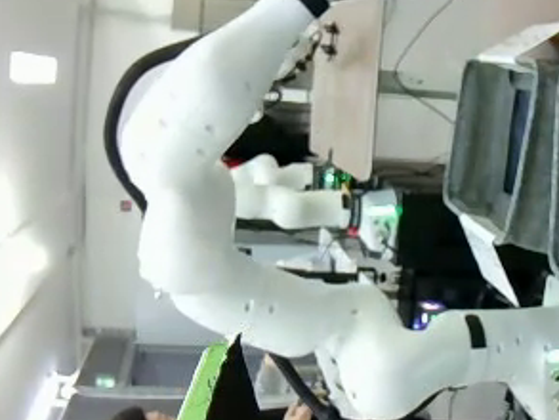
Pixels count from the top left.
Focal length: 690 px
Depth to the point at [18, 398], please. 3.93 m.
Give me the range from the camera to the point at [390, 249]. Close to 2.07 m.
the depth at the point at [165, 2]? Depth: 5.30 m.
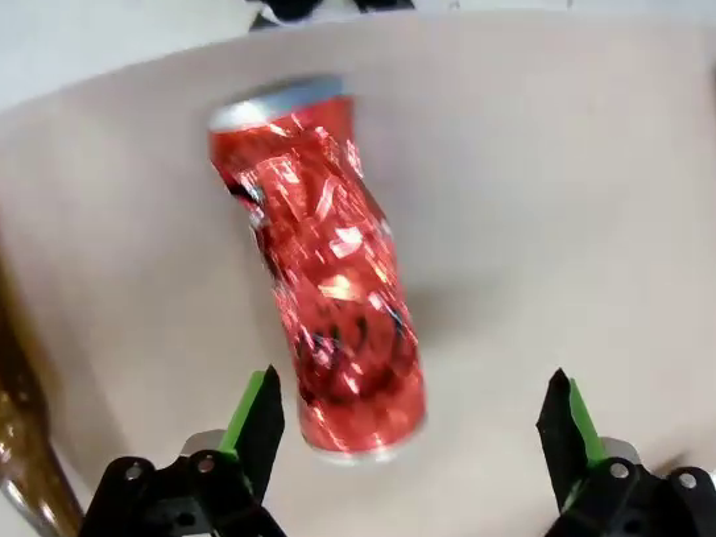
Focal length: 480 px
Depth to the red can located at [330, 309], please. 0.15 m.
Give me the range from the camera to the point at [617, 515]. Close to 0.08 m.
the depth at the point at [157, 234]? Depth: 0.18 m.
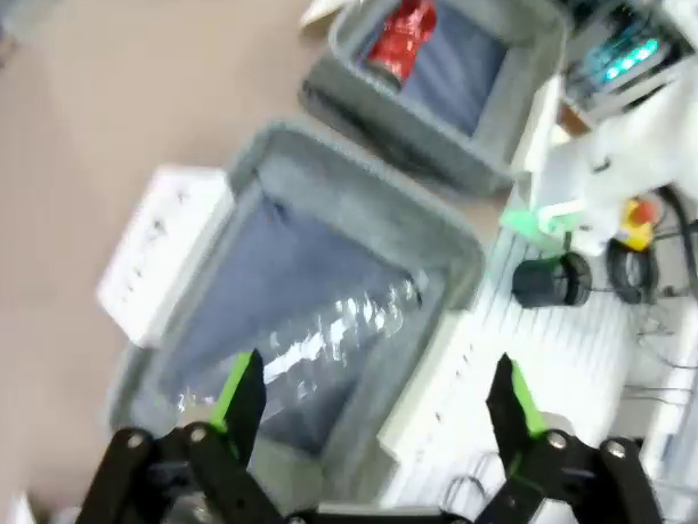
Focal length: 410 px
Depth to the point at [305, 502], please. 0.32 m.
Give me the range from the camera to the point at [420, 304]. Close to 0.40 m.
the depth at the red can located at [403, 38]? Depth: 0.39 m.
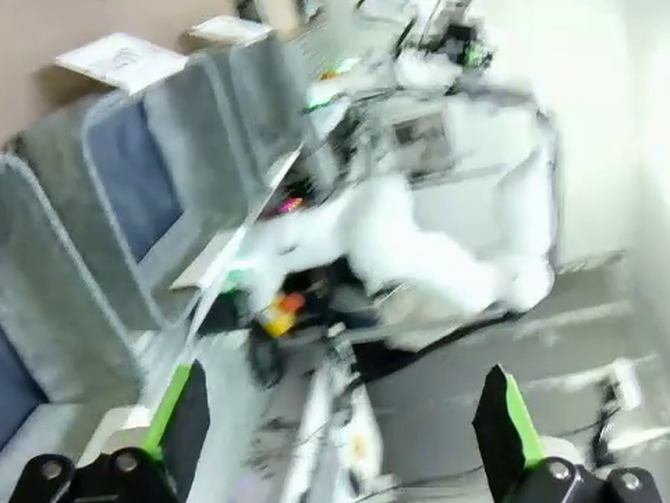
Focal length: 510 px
Depth to the point at [229, 378], please. 1.00 m.
Give me the range from the camera to the point at [535, 407]. Close to 2.99 m.
the depth at the point at [666, 219]? Depth: 2.87 m.
